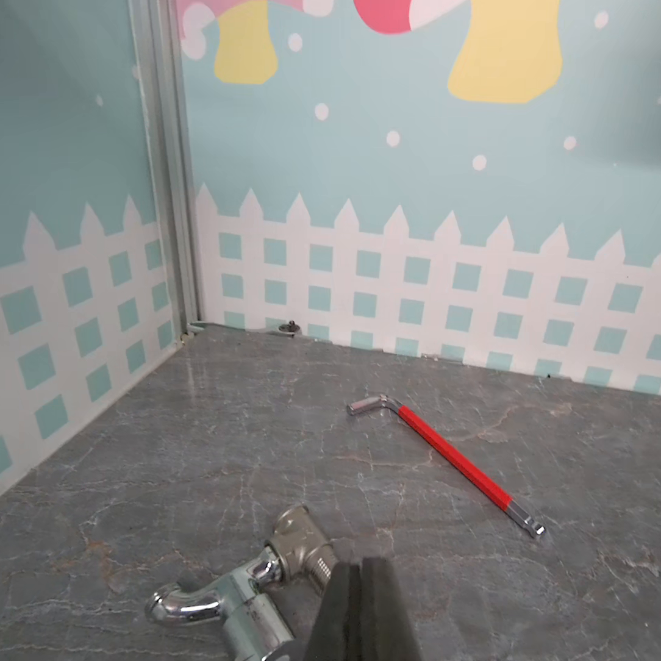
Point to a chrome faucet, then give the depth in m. (233, 602), 0.210 m
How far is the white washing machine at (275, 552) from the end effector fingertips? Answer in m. white washing machine not visible
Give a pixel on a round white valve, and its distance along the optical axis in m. can't see any round white valve
